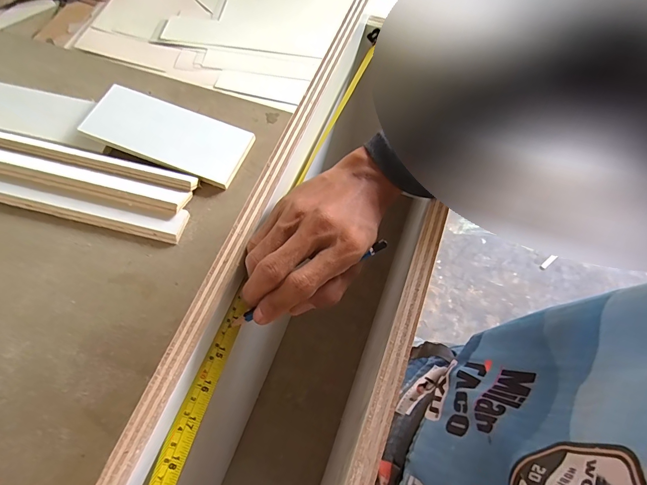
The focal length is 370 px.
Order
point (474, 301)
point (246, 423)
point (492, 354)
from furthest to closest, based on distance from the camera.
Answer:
point (474, 301) > point (246, 423) > point (492, 354)

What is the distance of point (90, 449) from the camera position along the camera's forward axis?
0.511 metres

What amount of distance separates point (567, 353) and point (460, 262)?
120.4cm

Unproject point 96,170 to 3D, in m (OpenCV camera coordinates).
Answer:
(-0.408, -0.129, 0.665)

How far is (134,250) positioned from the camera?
2.060ft

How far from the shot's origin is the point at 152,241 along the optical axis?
638mm

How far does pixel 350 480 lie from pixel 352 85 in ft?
1.299

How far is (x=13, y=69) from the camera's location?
80.7cm

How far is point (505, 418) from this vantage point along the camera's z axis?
310mm

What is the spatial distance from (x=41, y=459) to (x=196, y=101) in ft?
2.169

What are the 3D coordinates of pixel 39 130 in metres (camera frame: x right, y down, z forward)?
(-0.533, -0.210, 0.695)

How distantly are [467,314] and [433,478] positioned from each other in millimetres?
1108

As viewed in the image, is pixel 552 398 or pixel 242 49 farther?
pixel 242 49

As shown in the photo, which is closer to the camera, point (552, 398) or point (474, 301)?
point (552, 398)

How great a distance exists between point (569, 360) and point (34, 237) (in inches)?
30.54

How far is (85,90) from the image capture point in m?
0.777

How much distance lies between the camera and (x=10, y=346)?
56.1 cm

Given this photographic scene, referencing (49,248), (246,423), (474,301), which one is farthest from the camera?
(474,301)

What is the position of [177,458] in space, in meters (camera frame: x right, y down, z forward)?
(-0.100, 0.149, 0.254)

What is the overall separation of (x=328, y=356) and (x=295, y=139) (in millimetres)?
355

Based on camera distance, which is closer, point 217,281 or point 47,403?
point 217,281

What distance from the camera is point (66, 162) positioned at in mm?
671

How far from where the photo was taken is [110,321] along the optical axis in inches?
22.82
